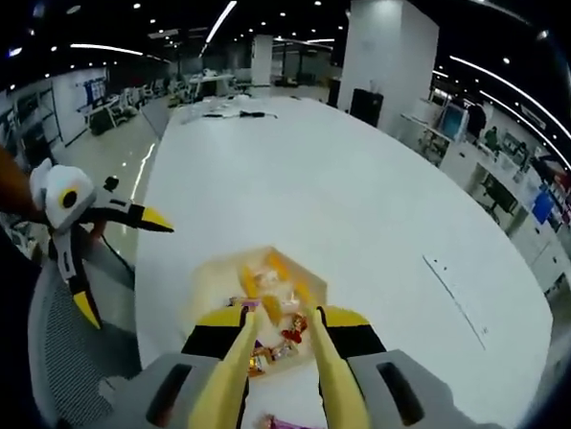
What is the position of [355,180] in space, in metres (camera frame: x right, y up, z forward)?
(0.212, 0.102, 0.582)

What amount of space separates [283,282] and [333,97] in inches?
142.63

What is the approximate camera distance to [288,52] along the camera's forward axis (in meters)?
4.584

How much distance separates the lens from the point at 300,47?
14.698 ft

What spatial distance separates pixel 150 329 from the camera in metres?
0.227

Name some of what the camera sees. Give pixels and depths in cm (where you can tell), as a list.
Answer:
- tray (212, 272): 30.6 cm
- grey mesh chair (63, 348)

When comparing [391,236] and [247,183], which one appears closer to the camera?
[391,236]

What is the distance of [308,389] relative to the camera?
0.639 feet

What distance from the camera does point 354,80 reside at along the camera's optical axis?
244.1 centimetres

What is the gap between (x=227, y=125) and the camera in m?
0.896

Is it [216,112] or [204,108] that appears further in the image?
[204,108]

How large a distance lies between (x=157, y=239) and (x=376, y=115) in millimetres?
2826

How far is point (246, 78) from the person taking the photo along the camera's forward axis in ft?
16.116

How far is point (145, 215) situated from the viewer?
0.219 m

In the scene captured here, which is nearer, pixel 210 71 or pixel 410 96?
pixel 410 96

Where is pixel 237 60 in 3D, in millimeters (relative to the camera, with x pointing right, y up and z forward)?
(-1387, 4445, 4514)

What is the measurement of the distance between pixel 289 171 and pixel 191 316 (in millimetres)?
463

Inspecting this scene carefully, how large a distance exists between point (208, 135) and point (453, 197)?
105.1 cm
